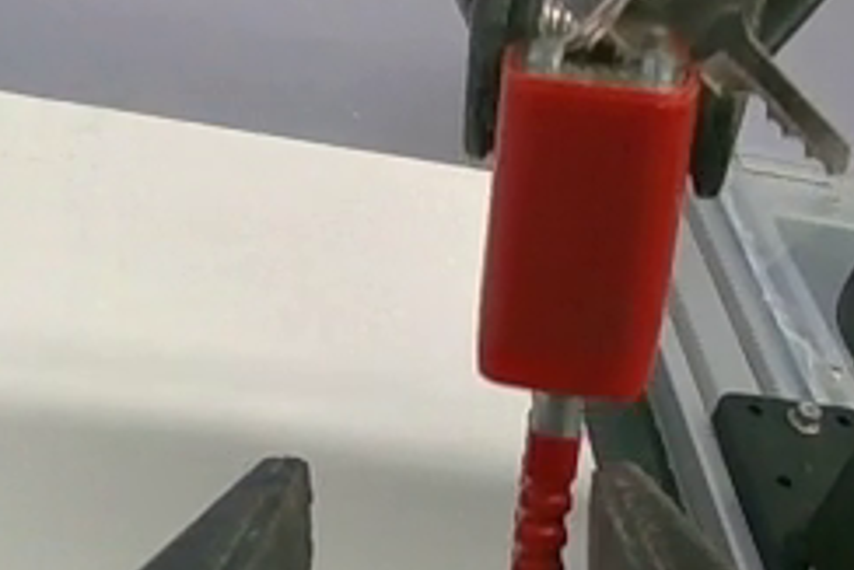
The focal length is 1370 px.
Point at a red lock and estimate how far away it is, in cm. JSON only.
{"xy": [593, 141], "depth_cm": 12.2}
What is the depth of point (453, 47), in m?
0.682
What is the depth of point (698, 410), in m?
0.551
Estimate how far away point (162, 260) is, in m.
0.534
